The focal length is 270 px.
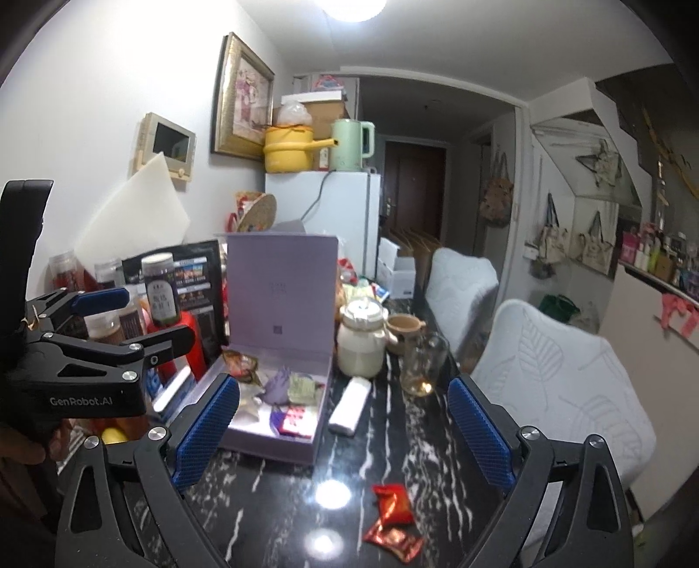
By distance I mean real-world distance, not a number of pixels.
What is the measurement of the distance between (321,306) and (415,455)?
1.008ft

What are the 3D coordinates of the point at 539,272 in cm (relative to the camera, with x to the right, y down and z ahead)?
(150.7, -19.8, 167.1)

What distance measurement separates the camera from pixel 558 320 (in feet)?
4.926

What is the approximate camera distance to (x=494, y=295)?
58.0cm

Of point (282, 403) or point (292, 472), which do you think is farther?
point (282, 403)

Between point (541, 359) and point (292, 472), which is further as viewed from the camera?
point (541, 359)

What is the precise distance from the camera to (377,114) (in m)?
2.376

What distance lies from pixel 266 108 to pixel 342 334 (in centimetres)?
113.2

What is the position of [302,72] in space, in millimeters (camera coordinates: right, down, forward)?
(-279, -1512, 1312)

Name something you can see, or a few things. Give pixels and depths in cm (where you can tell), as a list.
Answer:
- cream teapot [361, 345]: 49.2 cm
- glass jug [424, 361]
- white pack [352, 406]: 43.4 cm
- open lavender box [267, 448]: 33.1 cm
- small clay cup [404, 326]: 64.7 cm
- purple pouch [278, 389]: 44.8 cm

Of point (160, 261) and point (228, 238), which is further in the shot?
point (228, 238)

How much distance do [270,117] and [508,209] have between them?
1.774 m

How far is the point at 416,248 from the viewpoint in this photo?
118.6 centimetres

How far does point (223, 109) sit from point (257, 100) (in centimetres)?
32.0

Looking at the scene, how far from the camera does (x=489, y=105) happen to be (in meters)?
1.493

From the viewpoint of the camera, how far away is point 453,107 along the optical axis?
1.768 metres

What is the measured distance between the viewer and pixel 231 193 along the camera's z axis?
36.91 inches

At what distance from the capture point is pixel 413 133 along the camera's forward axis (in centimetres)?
302.6
